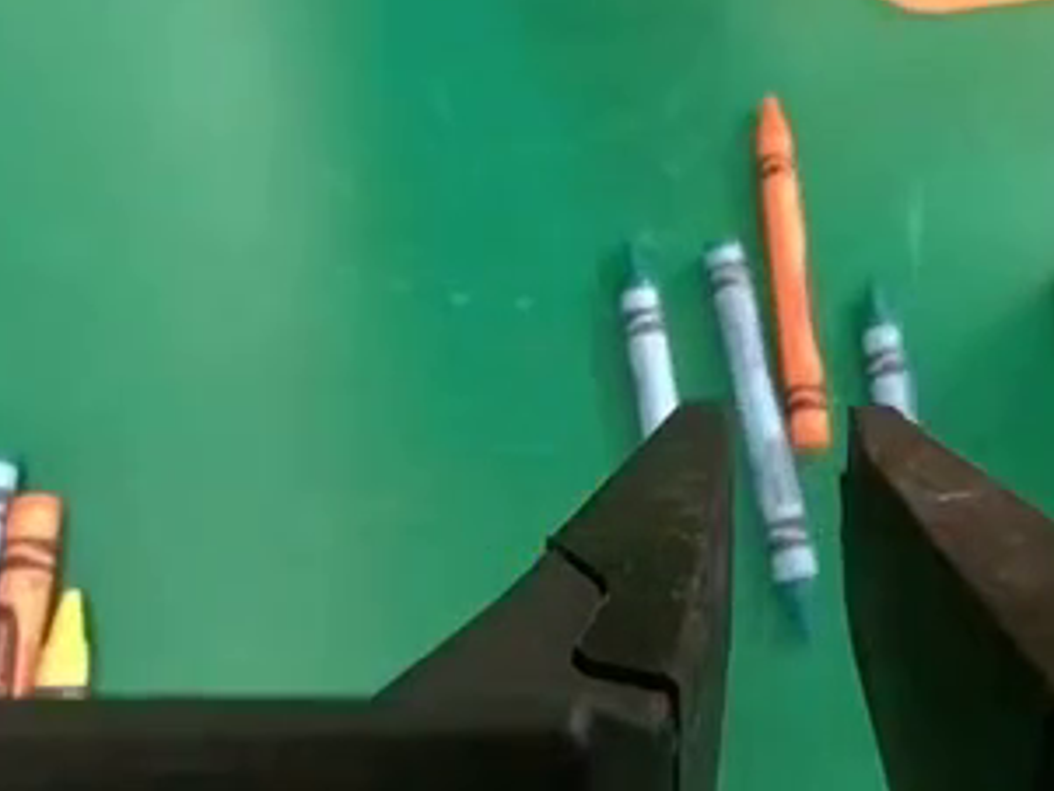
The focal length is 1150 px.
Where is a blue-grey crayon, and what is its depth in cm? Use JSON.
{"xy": [726, 260], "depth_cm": 26.5}
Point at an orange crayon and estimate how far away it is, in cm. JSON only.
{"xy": [772, 138], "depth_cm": 28.3}
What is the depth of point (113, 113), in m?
0.266
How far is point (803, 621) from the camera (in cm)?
23.4
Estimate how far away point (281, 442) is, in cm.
23.7
